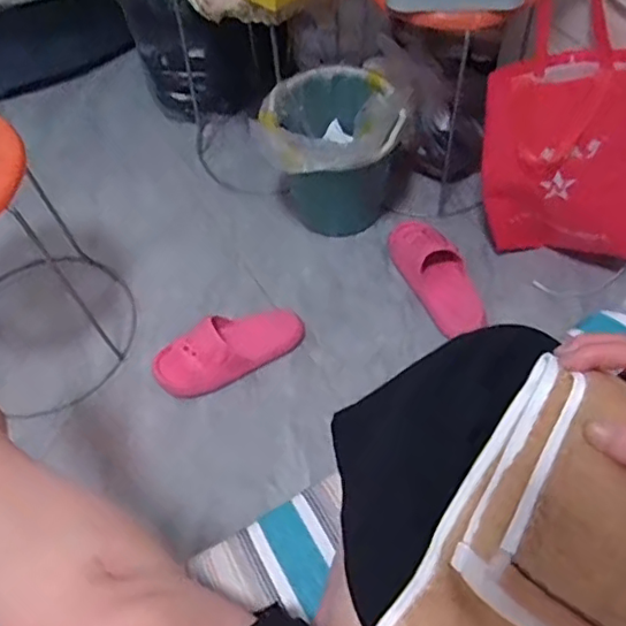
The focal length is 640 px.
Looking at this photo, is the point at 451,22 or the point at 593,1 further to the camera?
the point at 593,1

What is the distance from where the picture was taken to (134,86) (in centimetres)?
177.9

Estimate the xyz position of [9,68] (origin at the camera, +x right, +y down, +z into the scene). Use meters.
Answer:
(-0.820, -0.662, 1.730)

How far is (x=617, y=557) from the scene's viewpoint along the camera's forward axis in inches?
13.45

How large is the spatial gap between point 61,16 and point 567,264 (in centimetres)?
138.1

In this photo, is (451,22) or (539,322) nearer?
(451,22)

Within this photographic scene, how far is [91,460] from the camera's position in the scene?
3.464ft

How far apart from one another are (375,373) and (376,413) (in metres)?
0.696

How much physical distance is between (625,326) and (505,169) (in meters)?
0.603

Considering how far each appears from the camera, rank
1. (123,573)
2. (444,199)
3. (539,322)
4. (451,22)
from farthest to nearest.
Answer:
(444,199) > (539,322) > (451,22) > (123,573)

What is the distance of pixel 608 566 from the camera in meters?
0.339

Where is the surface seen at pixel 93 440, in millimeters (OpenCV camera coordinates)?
(-369, 214, 1078)

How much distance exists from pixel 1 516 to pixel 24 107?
5.362ft

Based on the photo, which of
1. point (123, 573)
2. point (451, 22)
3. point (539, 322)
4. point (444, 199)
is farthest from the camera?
point (444, 199)

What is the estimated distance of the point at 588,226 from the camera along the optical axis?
3.794 feet

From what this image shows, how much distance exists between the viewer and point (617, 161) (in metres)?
1.109

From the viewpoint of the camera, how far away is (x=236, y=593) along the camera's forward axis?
0.469 metres

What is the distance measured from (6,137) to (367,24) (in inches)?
31.99

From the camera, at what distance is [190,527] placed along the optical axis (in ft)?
3.291

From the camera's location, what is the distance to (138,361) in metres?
1.166

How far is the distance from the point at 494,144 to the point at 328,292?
16.25 inches

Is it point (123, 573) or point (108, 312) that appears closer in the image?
point (123, 573)

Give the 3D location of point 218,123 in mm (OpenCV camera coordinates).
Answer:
(-234, -467, 1577)
